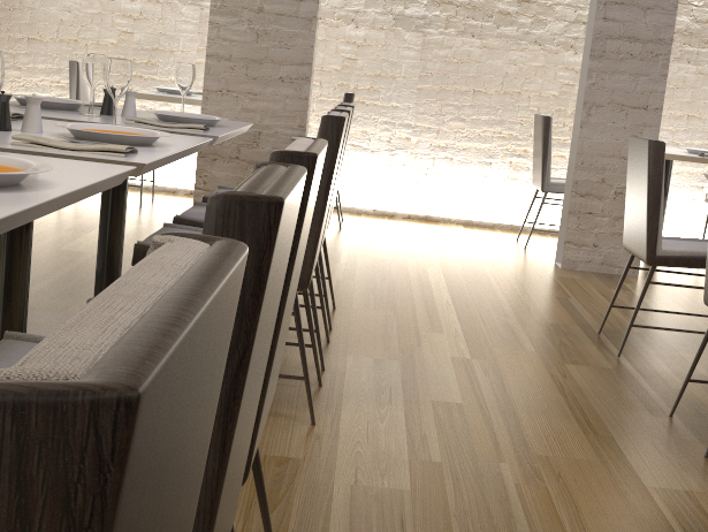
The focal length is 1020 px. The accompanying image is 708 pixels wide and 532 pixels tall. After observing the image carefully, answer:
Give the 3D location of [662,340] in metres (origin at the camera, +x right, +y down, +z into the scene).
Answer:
(1.40, 0.34, 4.57)

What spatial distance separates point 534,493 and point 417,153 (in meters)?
5.11

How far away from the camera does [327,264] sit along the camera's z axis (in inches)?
176

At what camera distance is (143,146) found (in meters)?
2.86

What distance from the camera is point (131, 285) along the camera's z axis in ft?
1.75

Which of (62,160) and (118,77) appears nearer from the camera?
(62,160)

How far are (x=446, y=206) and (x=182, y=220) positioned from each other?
4.37 m

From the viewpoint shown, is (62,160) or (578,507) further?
(578,507)

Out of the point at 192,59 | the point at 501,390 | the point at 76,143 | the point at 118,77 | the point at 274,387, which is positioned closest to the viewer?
the point at 274,387

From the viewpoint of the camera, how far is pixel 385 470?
274cm

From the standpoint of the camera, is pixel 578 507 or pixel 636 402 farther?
pixel 636 402

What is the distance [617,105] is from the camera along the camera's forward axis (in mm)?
6013

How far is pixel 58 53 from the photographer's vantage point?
24.6 ft

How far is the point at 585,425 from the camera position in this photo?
3264mm

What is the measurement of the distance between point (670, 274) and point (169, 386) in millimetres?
6320

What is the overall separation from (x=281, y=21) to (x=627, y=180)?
98.5 inches

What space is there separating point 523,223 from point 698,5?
212cm

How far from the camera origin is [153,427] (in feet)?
1.41

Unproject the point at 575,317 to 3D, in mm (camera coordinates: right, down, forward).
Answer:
(1062, 246, 4859)

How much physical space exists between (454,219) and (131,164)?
17.6 ft

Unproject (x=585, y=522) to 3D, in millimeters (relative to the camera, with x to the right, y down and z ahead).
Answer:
(573, 633, 2523)

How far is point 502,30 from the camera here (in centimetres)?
740

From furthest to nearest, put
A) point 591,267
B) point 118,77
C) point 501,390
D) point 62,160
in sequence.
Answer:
1. point 591,267
2. point 501,390
3. point 118,77
4. point 62,160
